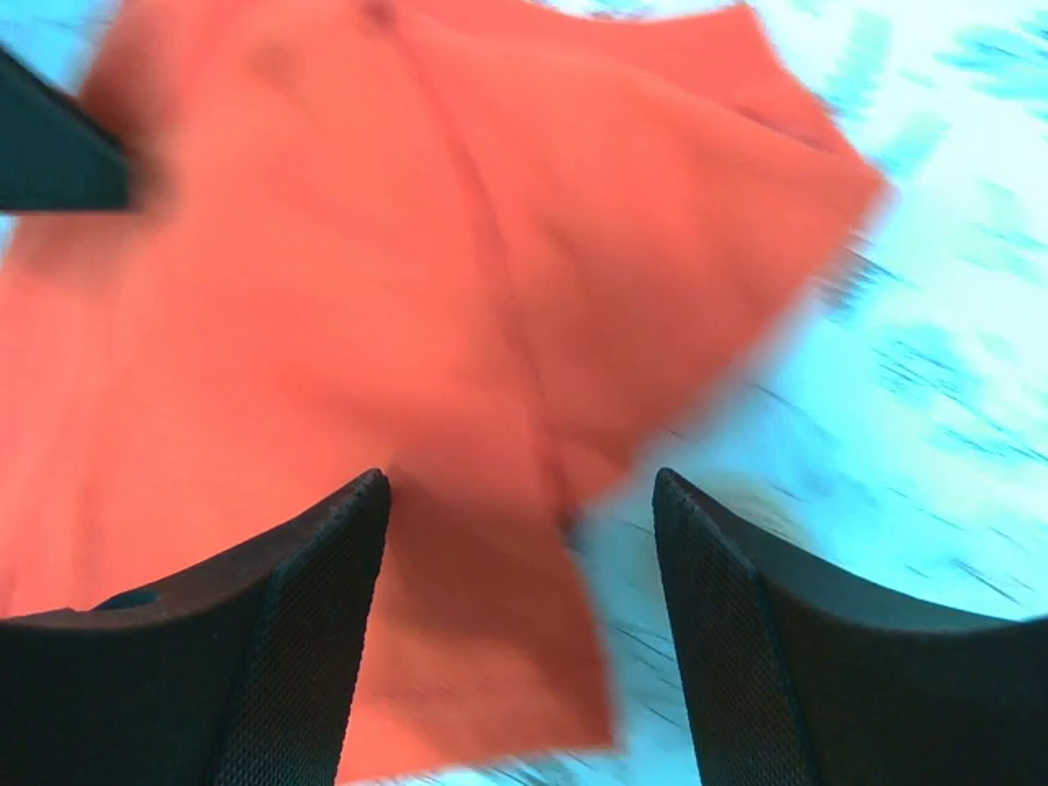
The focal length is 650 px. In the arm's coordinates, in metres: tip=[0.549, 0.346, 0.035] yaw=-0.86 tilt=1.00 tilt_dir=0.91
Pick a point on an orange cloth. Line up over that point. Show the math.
Orange cloth: at (449, 244)
Going straight down, the gripper lands at: (532, 481)
Offset right in the image ≈ -0.021 m
Offset up in the image ≈ 0.060 m
Image right, in the arm's axes = (cos(yaw), sin(yaw)) = (cos(-0.86), sin(-0.86)) = (0.652, -0.758)
Image up, in the arm's axes = (-sin(yaw), cos(yaw)) = (0.758, 0.652)
Move = offset right · image right + offset up · image up = -0.021 · (0.652, -0.758) + 0.060 · (0.758, 0.652) = (0.032, 0.055) m
Goal = tip + move = (0.549, 0.346) + (0.032, 0.055) = (0.581, 0.401) m
Distance to move = √(0.032² + 0.055²) = 0.064 m
Lined up before the move (within 0.02 m)? 0.064 ≥ 0.02, so no
